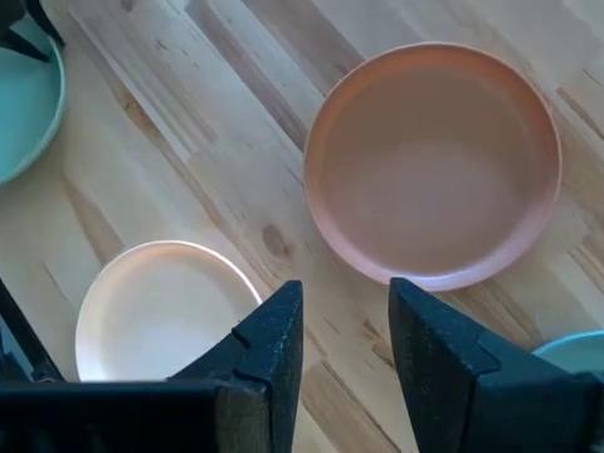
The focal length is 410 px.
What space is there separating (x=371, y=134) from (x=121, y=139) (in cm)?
23.4

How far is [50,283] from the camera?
0.402 meters

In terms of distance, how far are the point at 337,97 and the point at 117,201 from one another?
22.6cm

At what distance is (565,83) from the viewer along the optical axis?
29.9cm

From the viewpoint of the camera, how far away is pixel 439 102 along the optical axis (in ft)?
1.045

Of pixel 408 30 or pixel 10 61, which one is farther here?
pixel 10 61

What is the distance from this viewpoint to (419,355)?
81mm

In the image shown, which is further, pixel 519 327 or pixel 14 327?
pixel 14 327

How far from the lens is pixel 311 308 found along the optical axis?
0.341 meters

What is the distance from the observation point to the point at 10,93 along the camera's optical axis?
0.418 meters

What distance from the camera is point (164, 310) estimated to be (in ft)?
1.212

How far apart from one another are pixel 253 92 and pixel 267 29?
0.056 m

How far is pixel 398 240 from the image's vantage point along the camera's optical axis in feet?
1.069

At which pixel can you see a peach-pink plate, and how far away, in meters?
(433, 164), 0.321 meters

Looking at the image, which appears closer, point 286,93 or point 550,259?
point 550,259

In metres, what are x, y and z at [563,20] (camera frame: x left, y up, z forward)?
(-0.196, 0.155, 0.301)

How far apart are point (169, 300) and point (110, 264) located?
0.203ft

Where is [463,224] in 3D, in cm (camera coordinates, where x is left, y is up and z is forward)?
(-12.6, 0.1, 31.5)
